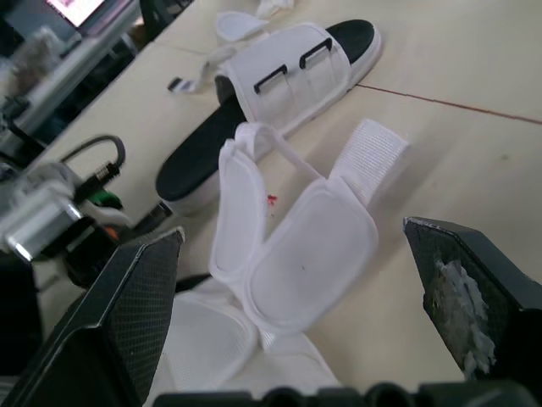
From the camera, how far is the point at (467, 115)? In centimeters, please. 22.7 centimeters
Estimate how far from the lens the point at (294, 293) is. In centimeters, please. 16.9 centimeters
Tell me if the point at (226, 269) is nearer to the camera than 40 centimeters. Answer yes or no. Yes
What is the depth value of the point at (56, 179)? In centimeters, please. 24.8 centimeters
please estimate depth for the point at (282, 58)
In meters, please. 0.286 meters
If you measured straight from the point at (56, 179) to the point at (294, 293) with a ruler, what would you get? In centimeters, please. 20.3 centimeters
